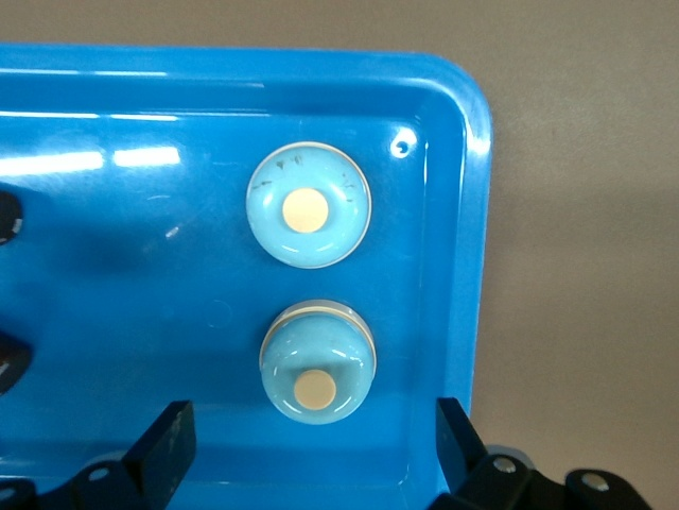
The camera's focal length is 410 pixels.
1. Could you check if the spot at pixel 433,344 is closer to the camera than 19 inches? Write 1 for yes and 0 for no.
1
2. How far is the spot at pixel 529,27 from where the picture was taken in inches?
Along the camera's viewing axis, the spot at pixel 529,27 is 8.2 inches out.
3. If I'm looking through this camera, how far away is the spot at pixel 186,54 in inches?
The estimated depth of the spot at pixel 186,54 from the camera is 7.1 inches.
